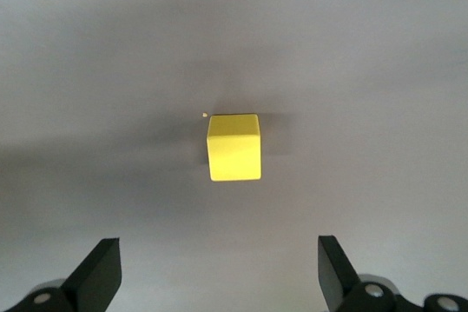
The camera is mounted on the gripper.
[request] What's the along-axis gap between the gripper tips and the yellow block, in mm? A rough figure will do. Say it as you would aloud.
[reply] one hundred forty-nine millimetres
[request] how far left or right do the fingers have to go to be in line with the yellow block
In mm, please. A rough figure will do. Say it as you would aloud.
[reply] right: five millimetres
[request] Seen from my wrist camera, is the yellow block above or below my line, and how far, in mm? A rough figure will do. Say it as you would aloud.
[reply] up: eighteen millimetres
